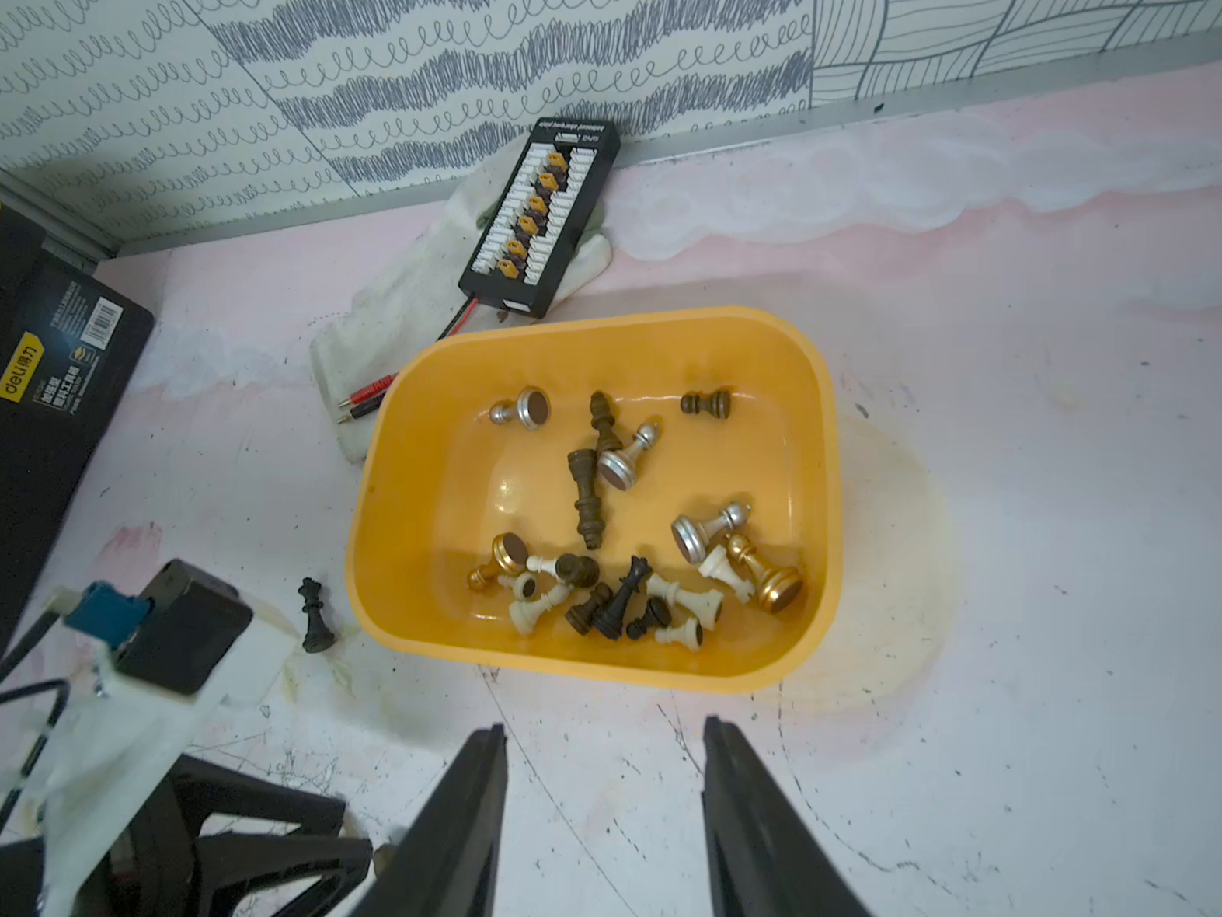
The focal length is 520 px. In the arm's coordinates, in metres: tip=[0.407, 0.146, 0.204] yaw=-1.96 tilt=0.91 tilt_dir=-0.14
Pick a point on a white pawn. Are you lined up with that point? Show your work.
White pawn: at (705, 604)
Going straight down, the gripper lands at: (711, 719)
Gap right in the picture ≈ 0.003 m
Gap up in the picture ≈ 0.050 m
Picture right, in the arm's axes = (cos(yaw), sin(yaw)) = (cos(-1.96), sin(-1.96)) = (-0.379, -0.925)
Picture up, in the arm's axes = (-sin(yaw), cos(yaw)) = (0.925, -0.379)
Move = gap right · picture right + gap up · picture up = 0.003 · (-0.379, -0.925) + 0.050 · (0.925, -0.379) = (0.045, -0.022) m
Goal = tip + move = (0.407, 0.146) + (0.045, -0.022) = (0.452, 0.124) m
Length of the move = √(0.045² + (-0.022)²) = 0.050 m
Lined up (within 0.02 m)? 0.050 ≥ 0.02, so no
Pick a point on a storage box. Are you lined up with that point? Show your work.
Storage box: at (461, 480)
Going straight down, the gripper lands at: (711, 719)
Gap right in the picture ≈ -0.151 m
Gap up in the picture ≈ 0.131 m
Picture right, in the arm's axes = (cos(yaw), sin(yaw)) = (cos(-1.96), sin(-1.96)) = (-0.379, -0.925)
Picture up, in the arm's axes = (-sin(yaw), cos(yaw)) = (0.925, -0.379)
Move = gap right · picture right + gap up · picture up = -0.151 · (-0.379, -0.925) + 0.131 · (0.925, -0.379) = (0.178, 0.090) m
Goal = tip + move = (0.407, 0.146) + (0.178, 0.090) = (0.585, 0.236) m
Length of the move = √(0.178² + 0.090²) = 0.199 m
Lined up (within 0.02 m)? 0.199 ≥ 0.02, so no
